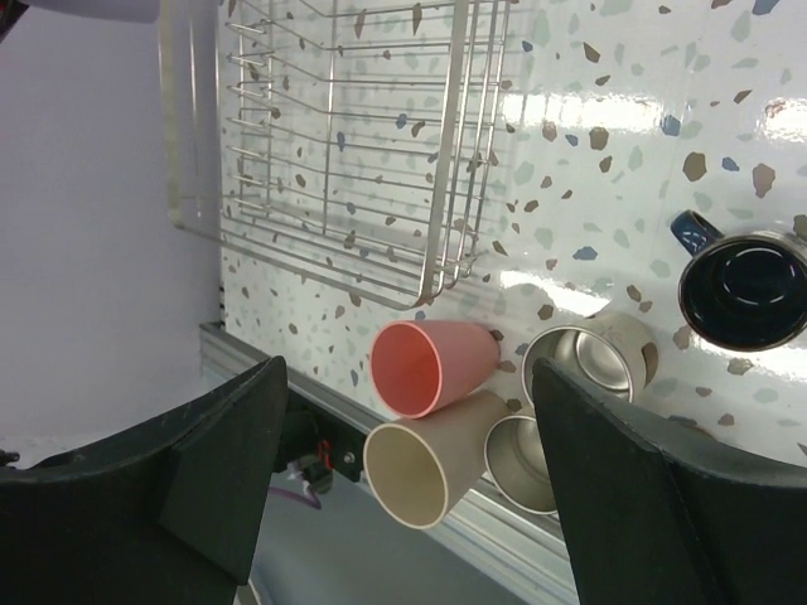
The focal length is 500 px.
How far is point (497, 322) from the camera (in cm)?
45.8
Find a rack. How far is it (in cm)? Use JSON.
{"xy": [357, 160], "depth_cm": 53.3}
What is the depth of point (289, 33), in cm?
56.1
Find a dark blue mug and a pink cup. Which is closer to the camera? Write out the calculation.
Dark blue mug: at (744, 282), depth ~ 32.0 cm
Pink cup: at (426, 364), depth ~ 44.8 cm
Depths: 32.0 < 44.8
Answer: dark blue mug
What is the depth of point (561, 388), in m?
0.121
